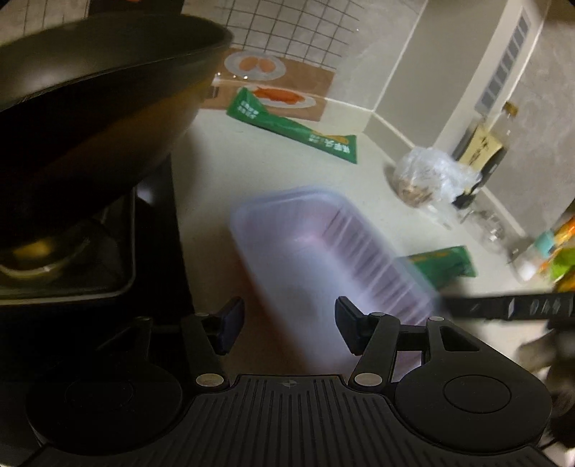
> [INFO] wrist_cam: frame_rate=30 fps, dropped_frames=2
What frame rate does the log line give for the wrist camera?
The log line gives a frame rate of 30 fps.
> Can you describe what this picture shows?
A black gripper is over a pale, rounded rectangular tray on a kitchen counter, with a dark pan on a stove at the left, green packets and a clear crumpled bag further back, and tiles on the wall.
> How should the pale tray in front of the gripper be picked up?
Grip it gently by its raised rim and keep it level as you lift.
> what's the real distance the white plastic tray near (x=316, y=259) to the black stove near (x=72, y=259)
21.1 cm
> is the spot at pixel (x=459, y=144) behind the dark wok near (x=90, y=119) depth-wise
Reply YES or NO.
YES
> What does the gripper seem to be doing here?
Reaching for a pale tray
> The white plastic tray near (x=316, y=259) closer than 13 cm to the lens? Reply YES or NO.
NO
